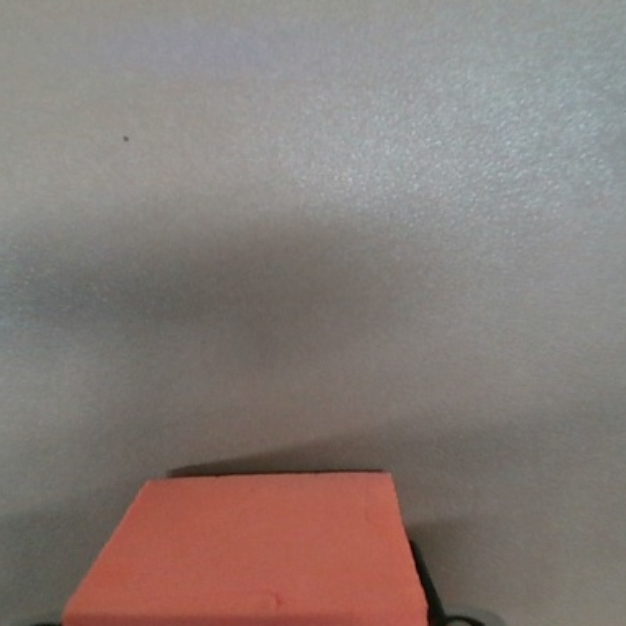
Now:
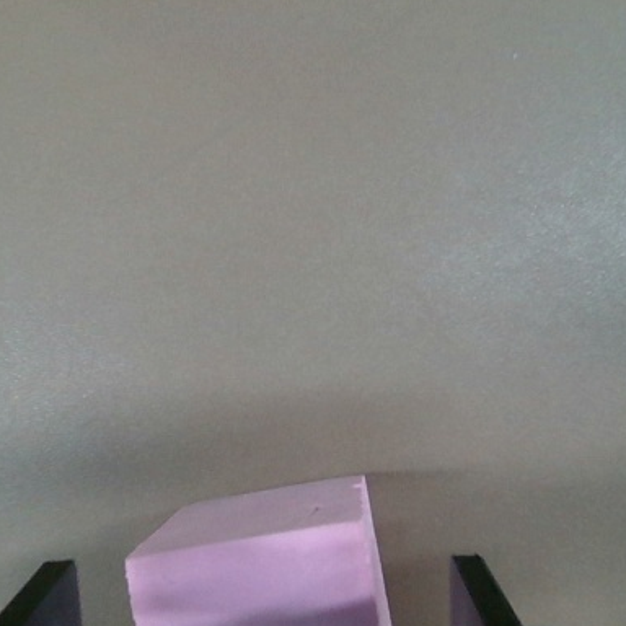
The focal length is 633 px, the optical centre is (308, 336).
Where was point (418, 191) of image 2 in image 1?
out of view
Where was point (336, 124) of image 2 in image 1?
out of view
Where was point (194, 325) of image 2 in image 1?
out of view
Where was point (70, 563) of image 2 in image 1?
on the gripper
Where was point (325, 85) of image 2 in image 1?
out of view
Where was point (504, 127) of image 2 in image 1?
out of view
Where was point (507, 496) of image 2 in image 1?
out of view
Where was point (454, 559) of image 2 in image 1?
on the gripper
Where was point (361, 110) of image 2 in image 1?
out of view
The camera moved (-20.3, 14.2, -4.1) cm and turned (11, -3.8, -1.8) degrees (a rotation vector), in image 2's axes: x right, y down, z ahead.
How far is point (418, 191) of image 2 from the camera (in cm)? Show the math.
Same point in image 1: out of view, so can't triangulate
Depth by eye ≈ 21.1 cm
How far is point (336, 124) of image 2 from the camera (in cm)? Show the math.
Same point in image 1: out of view, so can't triangulate
Depth by eye ≈ 21.4 cm
